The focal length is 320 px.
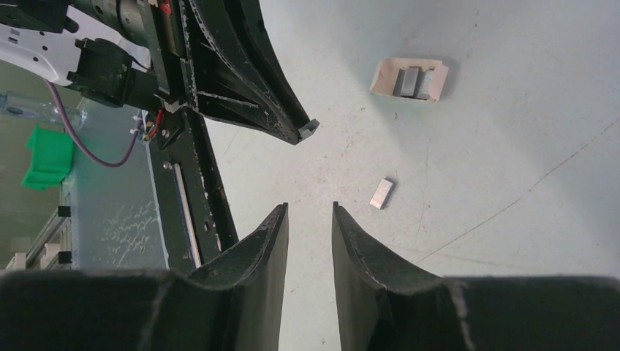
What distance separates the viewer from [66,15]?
0.246 metres

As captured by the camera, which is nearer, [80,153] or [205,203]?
[205,203]

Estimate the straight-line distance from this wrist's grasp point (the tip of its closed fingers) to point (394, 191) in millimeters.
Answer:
154

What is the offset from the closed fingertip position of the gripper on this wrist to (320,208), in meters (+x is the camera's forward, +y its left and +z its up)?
(0.181, -0.010, -0.017)

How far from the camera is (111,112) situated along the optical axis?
0.722 m

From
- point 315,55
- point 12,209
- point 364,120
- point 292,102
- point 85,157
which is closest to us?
point 292,102

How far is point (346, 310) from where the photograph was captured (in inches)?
3.64

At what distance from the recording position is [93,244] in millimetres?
661

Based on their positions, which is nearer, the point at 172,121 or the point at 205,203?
the point at 205,203

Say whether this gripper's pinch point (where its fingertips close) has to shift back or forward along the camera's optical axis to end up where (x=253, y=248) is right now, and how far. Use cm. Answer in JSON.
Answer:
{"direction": "back", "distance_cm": 5.8}

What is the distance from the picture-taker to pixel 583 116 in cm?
21.1

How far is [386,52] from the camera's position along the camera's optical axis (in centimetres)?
31.2

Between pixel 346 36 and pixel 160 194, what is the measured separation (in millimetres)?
388

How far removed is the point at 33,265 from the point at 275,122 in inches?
38.79

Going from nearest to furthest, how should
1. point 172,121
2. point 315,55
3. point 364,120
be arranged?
point 364,120
point 315,55
point 172,121

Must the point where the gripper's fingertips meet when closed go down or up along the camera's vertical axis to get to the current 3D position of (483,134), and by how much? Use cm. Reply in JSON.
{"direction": "up", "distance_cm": 4.9}

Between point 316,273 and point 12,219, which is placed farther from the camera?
point 12,219

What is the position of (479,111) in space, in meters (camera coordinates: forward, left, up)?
(0.252, -0.134, 0.051)

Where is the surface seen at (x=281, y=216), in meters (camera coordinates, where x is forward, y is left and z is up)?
(0.125, 0.012, -0.016)

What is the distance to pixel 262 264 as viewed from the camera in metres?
0.080

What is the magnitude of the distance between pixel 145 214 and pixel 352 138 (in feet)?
1.357

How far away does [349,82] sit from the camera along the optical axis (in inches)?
13.11

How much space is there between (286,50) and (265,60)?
0.654 feet

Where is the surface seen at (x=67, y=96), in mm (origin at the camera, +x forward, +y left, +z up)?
(854, 672, 218)

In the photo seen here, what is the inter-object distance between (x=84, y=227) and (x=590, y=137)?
0.872m

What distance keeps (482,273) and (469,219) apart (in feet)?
0.135

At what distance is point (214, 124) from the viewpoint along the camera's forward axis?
1.542ft
